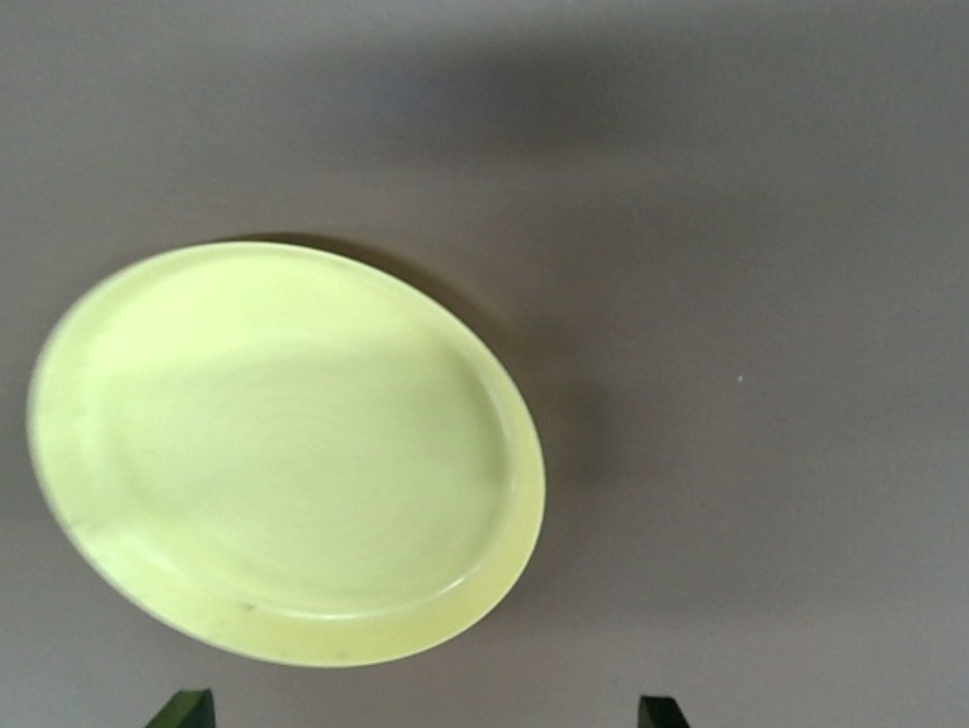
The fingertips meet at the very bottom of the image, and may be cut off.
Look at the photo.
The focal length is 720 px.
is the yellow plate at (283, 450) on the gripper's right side No.
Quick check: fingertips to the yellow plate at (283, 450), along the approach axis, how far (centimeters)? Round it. 12 cm.
